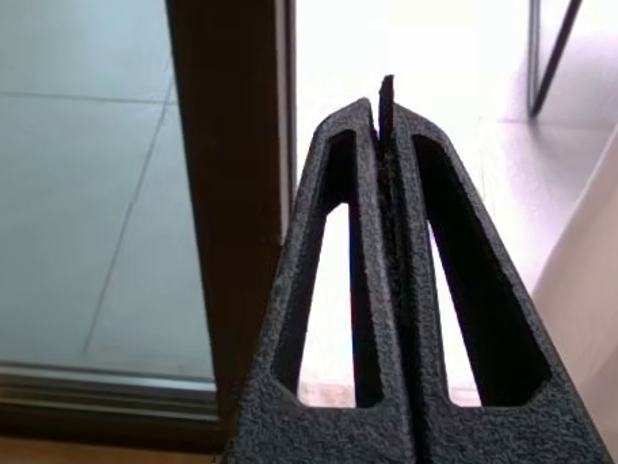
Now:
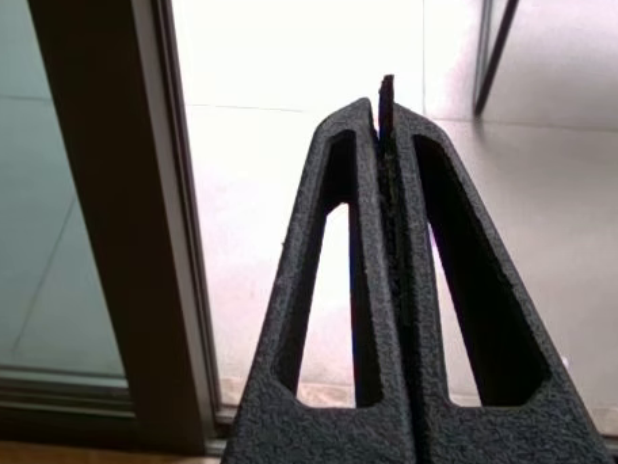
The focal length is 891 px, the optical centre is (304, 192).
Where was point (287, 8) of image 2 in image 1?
[338, 10]
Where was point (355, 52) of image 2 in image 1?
[403, 53]
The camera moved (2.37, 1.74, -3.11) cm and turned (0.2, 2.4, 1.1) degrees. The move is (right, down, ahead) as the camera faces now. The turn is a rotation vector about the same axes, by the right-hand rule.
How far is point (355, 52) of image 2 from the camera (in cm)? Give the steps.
Match in image 1: (403, 53)
Lens distortion: small
Without the rotation = (403, 53) rotated by (-0.2, -2.4, -1.1) degrees = (363, 55)
Shift in x = 363 - 355 = 8 px, too small to triangulate
Estimated depth ≈ 186.6 cm
